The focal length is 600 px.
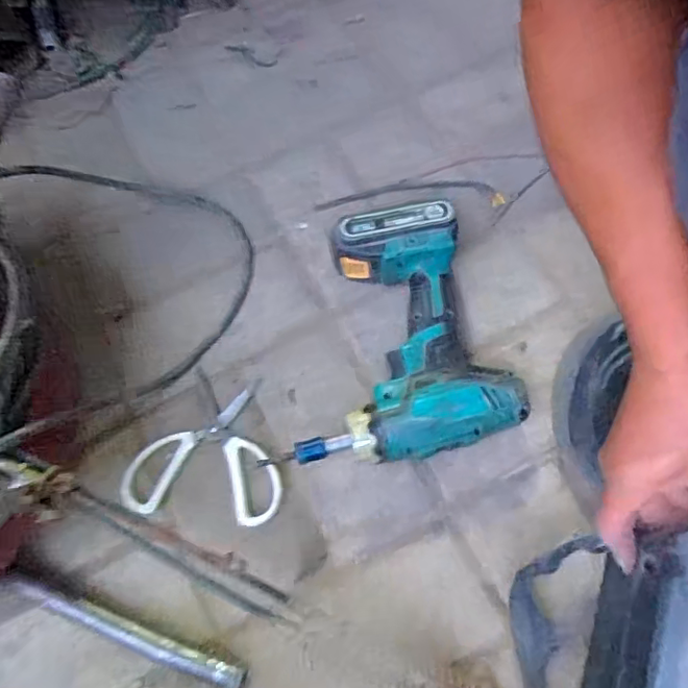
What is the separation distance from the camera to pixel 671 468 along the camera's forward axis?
13.34 inches

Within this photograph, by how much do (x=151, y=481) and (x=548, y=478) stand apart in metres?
0.324

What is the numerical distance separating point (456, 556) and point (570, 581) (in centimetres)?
8.5

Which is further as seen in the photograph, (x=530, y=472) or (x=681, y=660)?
(x=530, y=472)

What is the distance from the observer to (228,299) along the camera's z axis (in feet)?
1.871

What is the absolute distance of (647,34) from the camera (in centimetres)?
27.8

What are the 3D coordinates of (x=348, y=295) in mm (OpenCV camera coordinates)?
(4, -45, 560)

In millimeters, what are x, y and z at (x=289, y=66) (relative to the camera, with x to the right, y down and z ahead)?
(-62, -314, 682)

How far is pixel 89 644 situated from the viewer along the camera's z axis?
0.457 meters

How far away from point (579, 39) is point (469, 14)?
1.626 ft

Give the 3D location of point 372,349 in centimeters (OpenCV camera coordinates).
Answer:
(2.6, 0.5, 54.1)

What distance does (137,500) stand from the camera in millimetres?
495

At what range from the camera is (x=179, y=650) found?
1.439 feet

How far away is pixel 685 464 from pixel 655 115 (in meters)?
0.188

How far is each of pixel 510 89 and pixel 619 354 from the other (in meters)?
0.330

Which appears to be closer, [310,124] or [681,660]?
[681,660]

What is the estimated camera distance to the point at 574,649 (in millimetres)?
436

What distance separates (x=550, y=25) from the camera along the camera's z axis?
0.935ft

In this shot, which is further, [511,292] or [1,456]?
[511,292]

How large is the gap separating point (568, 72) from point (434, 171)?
32.4 centimetres

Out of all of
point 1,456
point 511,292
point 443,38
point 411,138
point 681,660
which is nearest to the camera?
point 681,660

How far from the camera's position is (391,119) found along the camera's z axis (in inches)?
25.56

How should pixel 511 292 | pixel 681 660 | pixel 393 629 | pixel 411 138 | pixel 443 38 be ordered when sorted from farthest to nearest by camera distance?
pixel 443 38 → pixel 411 138 → pixel 511 292 → pixel 393 629 → pixel 681 660
